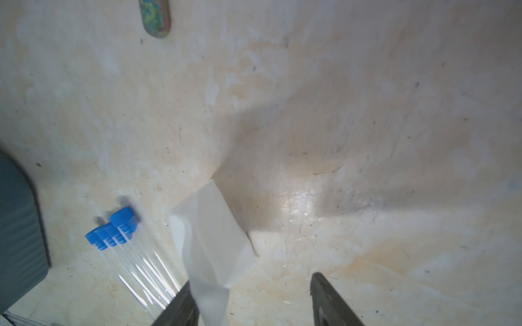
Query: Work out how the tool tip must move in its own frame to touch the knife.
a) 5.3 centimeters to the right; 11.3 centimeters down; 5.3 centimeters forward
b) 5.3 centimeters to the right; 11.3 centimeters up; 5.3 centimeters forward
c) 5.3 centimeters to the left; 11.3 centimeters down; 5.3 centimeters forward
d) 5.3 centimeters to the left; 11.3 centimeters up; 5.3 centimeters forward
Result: d
